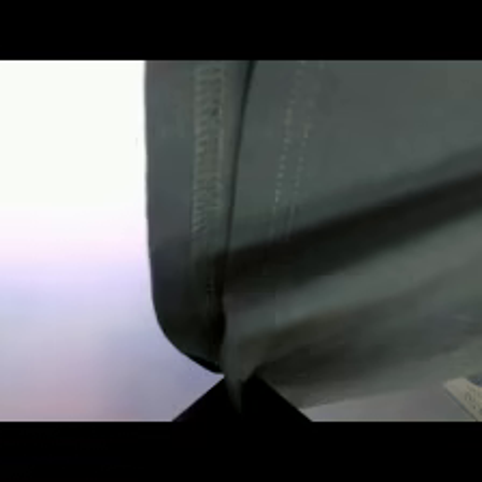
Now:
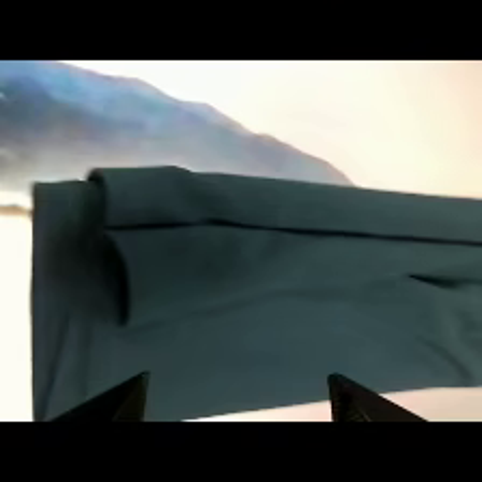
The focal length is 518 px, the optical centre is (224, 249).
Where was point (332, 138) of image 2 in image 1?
out of view
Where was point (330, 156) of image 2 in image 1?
out of view
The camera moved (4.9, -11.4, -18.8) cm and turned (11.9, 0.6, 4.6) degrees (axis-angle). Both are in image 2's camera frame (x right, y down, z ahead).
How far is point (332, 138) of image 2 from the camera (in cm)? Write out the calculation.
In image 1: out of view, so can't triangulate
Depth ≈ 33.8 cm
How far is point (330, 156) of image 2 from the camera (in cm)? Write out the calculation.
In image 1: out of view, so can't triangulate
Depth ≈ 34.2 cm
